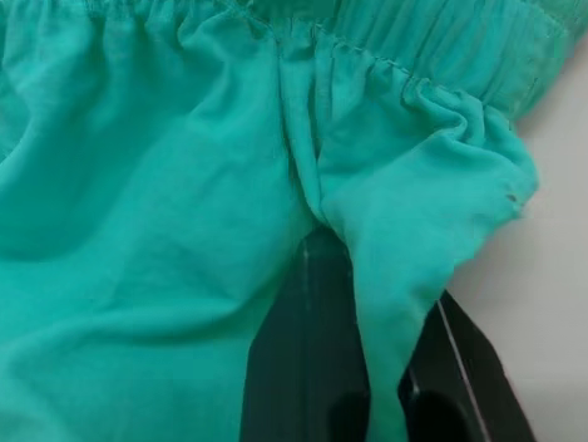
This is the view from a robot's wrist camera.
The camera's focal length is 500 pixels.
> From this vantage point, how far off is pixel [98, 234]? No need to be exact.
Depth: 10 centimetres.
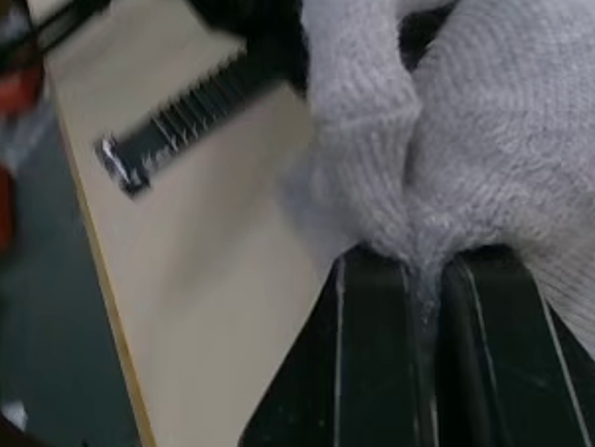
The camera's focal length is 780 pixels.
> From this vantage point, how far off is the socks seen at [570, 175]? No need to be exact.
Depth: 9 centimetres.
